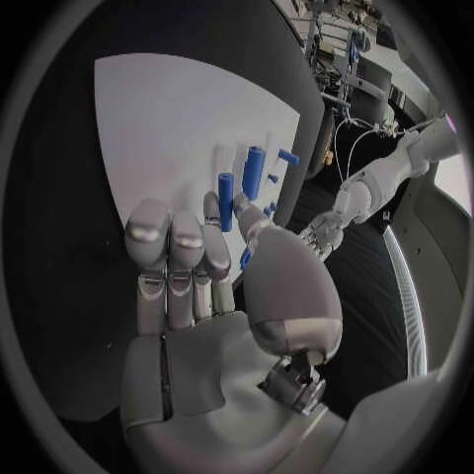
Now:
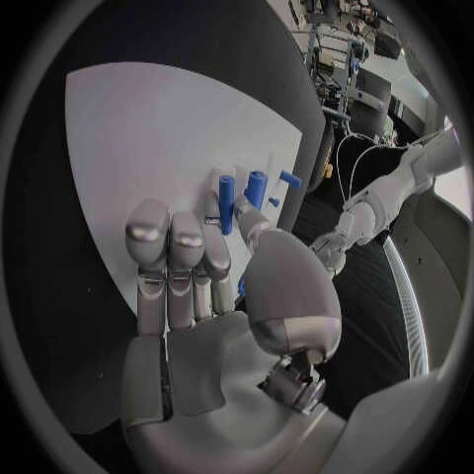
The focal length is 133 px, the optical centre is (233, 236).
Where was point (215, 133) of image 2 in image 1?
[221, 112]
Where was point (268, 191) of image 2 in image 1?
[267, 167]
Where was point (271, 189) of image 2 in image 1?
[270, 166]
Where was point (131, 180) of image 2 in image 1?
[152, 146]
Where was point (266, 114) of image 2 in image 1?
[264, 96]
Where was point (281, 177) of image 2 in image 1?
[280, 155]
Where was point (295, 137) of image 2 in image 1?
[294, 119]
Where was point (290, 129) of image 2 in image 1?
[289, 111]
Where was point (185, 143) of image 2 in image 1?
[196, 118]
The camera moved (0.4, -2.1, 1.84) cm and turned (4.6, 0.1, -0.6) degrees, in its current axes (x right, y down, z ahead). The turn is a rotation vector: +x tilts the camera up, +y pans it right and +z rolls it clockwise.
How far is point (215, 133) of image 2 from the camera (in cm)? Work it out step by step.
Same point in image 1: (221, 112)
Lens distortion: too large to triangulate
Depth ≈ 10.6 cm
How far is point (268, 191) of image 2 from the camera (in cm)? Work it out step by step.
Same point in image 1: (267, 167)
Lens distortion: too large to triangulate
Depth ≈ 22.9 cm
